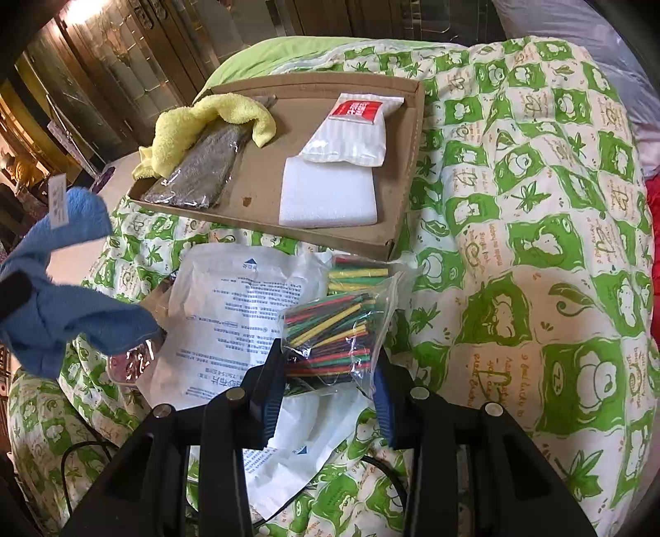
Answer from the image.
Question: How much distance separates the camera from the surface at <378, 150>?
Answer: 6.9 inches or so.

Question: Does the gap between the lens and the surface at <227, 220> exceed 6 inches?
Answer: yes

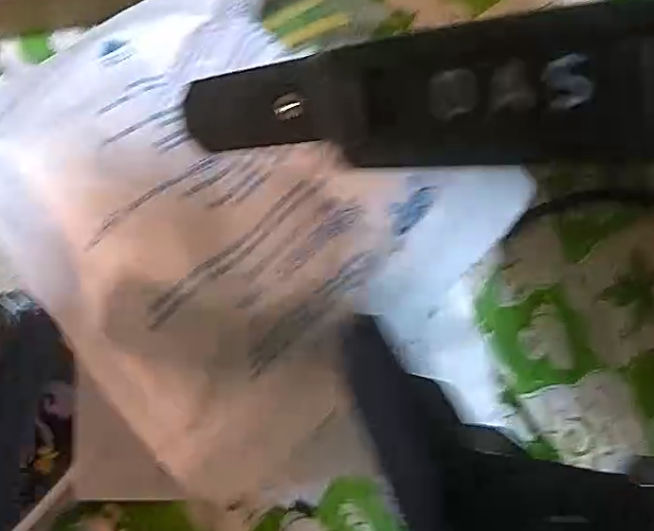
Question: How much distance separates the camera from the surface at <569, 414>?
Answer: 7.7 inches or so.

Question: Does the gap between the lens and the surface at <328, 380> exceed 10 inches?
Answer: no

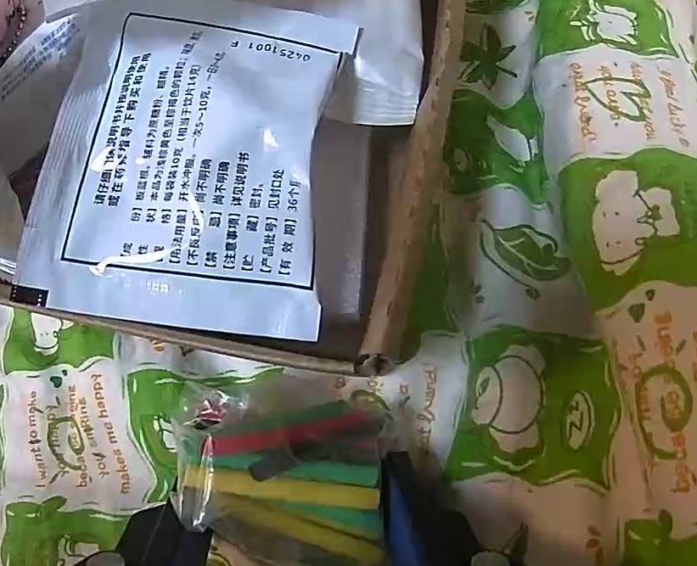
Question: How much distance separates the camera from the surface at <590, 477>?
Answer: 3.5 inches or so.

Question: Does the gap between the lens and the surface at <625, 458> exceed 6.2 inches?
Answer: no

